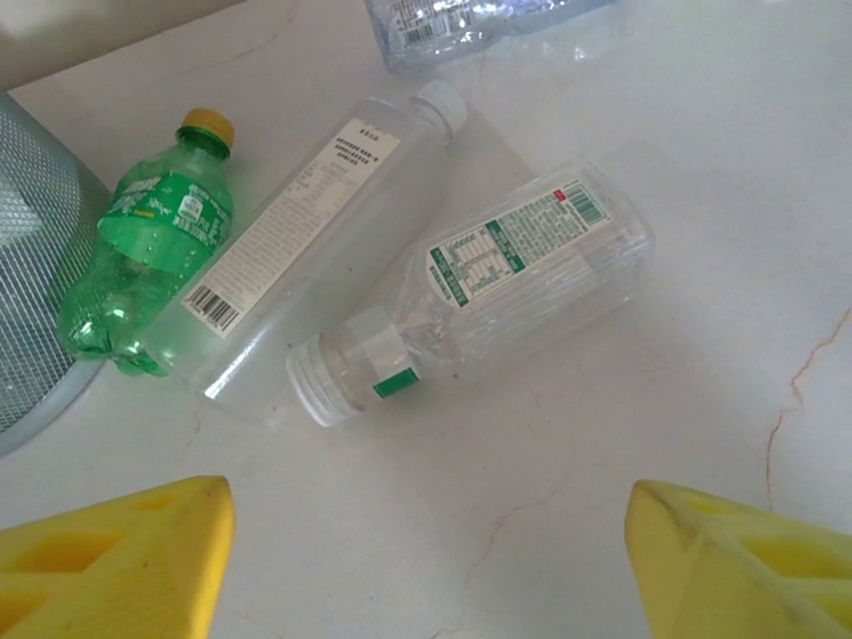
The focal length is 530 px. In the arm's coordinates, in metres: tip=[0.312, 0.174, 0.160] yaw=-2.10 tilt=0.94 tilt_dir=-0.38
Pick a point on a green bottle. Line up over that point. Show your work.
Green bottle: at (164, 222)
Going straight down, the gripper lands at: (498, 545)
Gap right in the picture ≈ -0.157 m
Gap up in the picture ≈ 0.150 m
Picture right, in the arm's axes = (cos(yaw), sin(yaw)) = (cos(-2.10), sin(-2.10)) = (-0.505, -0.863)
Picture up, in the arm's axes = (-sin(yaw), cos(yaw)) = (0.863, -0.505)
Move = gap right * picture right + gap up * picture up = -0.157 * (-0.505, -0.863) + 0.150 * (0.863, -0.505) = (0.209, 0.060) m
New position = tip + move = (0.312, 0.174) + (0.209, 0.060) = (0.521, 0.234) m
Length of the move = sqrt(0.209^2 + 0.060^2) = 0.217 m
Lined up already (within 0.02 m)? 0.217 >= 0.02, so no
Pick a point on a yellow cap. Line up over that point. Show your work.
Yellow cap: at (214, 123)
Going straight down, the gripper lands at: (498, 545)
Gap right in the picture ≈ -0.153 m
Gap up in the picture ≈ 0.232 m
Picture right, in the arm's axes = (cos(yaw), sin(yaw)) = (cos(-2.10), sin(-2.10)) = (-0.505, -0.863)
Picture up, in the arm's axes = (-sin(yaw), cos(yaw)) = (0.863, -0.505)
Move = gap right * picture right + gap up * picture up = -0.153 * (-0.505, -0.863) + 0.232 * (0.863, -0.505) = (0.277, 0.015) m
New position = tip + move = (0.312, 0.174) + (0.277, 0.015) = (0.589, 0.189) m
Length of the move = sqrt(0.277^2 + 0.015^2) = 0.277 m
Lined up already (within 0.02 m)? 0.277 >= 0.02, so no
